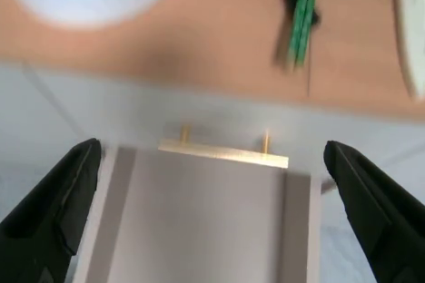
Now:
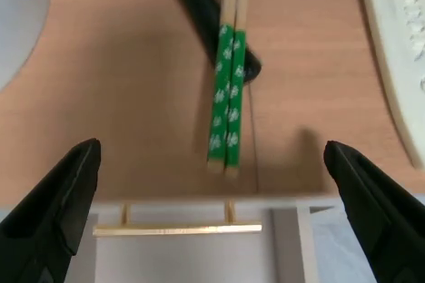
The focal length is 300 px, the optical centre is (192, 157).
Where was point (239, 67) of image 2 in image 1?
[302, 17]
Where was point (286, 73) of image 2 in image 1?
[332, 29]
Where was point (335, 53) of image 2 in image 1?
[368, 22]
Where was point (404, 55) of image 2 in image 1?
[416, 28]
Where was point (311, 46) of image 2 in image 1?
[352, 15]
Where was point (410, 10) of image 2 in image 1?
out of view
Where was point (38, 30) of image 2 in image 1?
out of view
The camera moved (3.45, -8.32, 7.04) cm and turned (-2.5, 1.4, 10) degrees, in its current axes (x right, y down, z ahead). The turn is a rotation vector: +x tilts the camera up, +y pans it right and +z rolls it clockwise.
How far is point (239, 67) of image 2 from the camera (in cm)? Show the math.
Match in image 1: (302, 17)
Lens distortion: small
Without the rotation = (302, 17) rotated by (2.5, -1.4, -10) degrees = (269, -15)
Parallax in y = -15 - 67 = -82 px
Pixels from centre = -15 - 157 = -172 px
Depth = (focal length * move down - pixels from centre * move ahead) / parallax = (300 * (-8.32) - (-172) * 7.04) / (-82) = (-2496 - (-1210.88)) / (-82) = -1285.12 / (-82) = 15.7 cm
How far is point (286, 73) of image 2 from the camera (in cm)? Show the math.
Match in image 1: (332, 29)
Lens distortion: small
Without the rotation = (332, 29) rotated by (2.5, -1.4, -10) degrees = (300, -8)
Parallax in y = -8 - 73 = -81 px
Pixels from centre = -8 - 157 = -165 px
Depth = (focal length * move down - pixels from centre * move ahead) / parallax = (300 * (-8.32) - (-165) * 7.04) / (-81) = (-2496 - (-1161.6)) / (-81) = -1334.4 / (-81) = 16.5 cm
